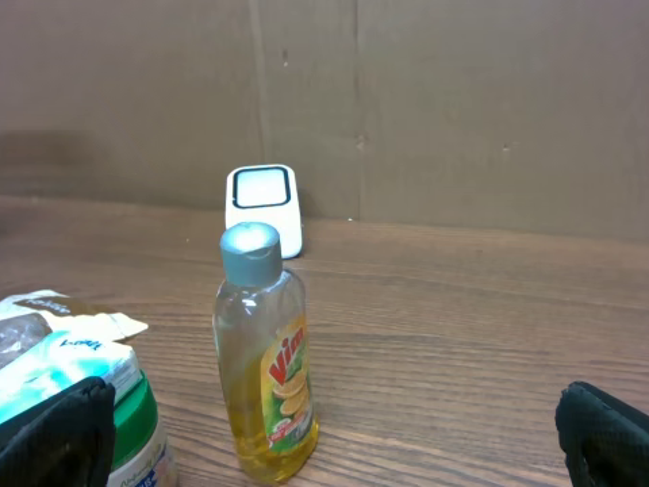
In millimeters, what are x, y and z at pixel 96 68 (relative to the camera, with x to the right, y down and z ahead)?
(-350, -270, 690)

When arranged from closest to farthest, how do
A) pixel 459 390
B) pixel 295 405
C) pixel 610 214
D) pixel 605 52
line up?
pixel 295 405
pixel 459 390
pixel 605 52
pixel 610 214

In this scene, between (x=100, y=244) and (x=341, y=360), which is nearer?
(x=341, y=360)

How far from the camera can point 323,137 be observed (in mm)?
618

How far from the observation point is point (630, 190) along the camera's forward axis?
51.9cm

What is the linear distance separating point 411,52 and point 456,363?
0.378 meters

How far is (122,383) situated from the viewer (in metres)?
0.233

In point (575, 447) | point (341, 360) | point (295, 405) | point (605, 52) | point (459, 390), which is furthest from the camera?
point (605, 52)

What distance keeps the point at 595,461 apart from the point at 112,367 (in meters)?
0.221

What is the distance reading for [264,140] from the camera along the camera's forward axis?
2.131ft

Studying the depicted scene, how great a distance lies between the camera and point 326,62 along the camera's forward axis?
574mm

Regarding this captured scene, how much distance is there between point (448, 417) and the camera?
316mm

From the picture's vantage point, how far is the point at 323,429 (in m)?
0.314

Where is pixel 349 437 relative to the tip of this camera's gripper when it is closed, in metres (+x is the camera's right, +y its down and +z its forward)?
(0.013, 0.102, 0.212)

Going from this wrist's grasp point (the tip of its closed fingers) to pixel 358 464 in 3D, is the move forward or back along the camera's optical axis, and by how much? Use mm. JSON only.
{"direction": "forward", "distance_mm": 191}

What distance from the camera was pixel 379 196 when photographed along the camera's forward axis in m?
0.629

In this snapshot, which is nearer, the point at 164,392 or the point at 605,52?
the point at 164,392

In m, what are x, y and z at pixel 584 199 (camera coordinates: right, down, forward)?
(0.334, -0.056, 0.541)

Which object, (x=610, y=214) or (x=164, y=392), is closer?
(x=164, y=392)

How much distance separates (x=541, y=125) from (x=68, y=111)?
72.8 centimetres

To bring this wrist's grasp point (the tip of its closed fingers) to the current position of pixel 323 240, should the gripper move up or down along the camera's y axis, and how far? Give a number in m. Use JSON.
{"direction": "up", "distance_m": 0.039}

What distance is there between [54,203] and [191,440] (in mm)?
654

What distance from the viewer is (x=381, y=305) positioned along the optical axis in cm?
45.1

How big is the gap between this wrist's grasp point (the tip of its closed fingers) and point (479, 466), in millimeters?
234

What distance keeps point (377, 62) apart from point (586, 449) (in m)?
0.543

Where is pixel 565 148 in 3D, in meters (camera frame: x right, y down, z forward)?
(0.299, -0.118, 0.523)

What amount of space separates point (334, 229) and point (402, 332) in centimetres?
25.0
